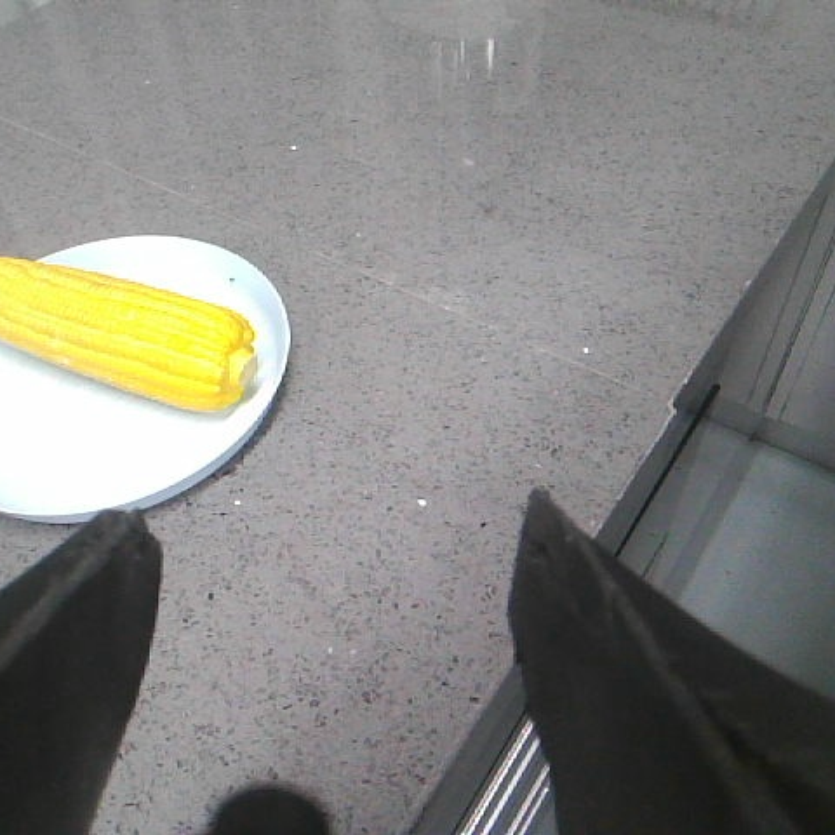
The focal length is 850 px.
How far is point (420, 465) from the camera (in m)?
0.379
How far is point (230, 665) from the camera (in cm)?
32.5
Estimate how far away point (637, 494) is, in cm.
37.6
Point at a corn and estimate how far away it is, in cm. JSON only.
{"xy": [166, 347], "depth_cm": 38.0}
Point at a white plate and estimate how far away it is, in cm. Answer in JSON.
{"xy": [23, 435], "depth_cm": 40.9}
